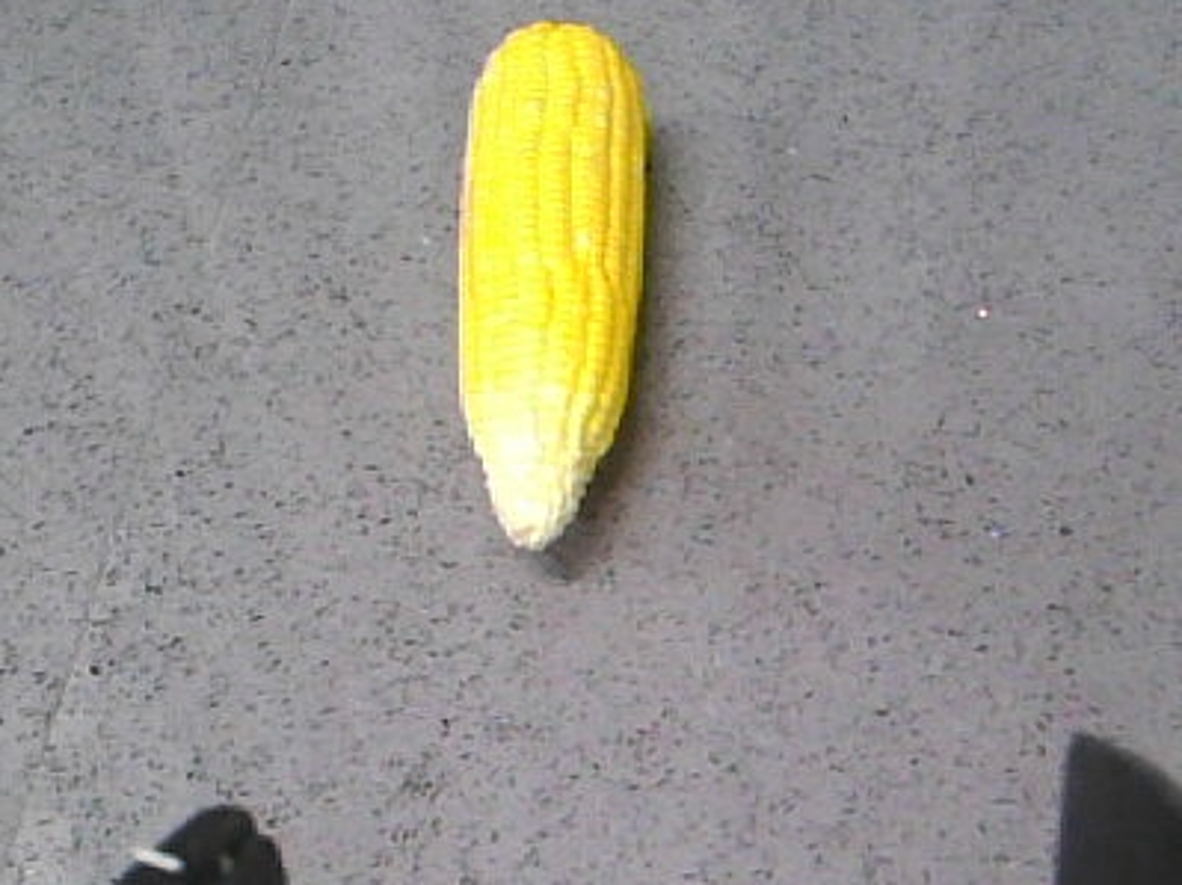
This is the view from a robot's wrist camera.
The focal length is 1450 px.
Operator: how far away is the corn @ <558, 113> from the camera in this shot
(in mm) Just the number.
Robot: 399
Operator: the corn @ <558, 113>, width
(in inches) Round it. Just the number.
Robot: 2
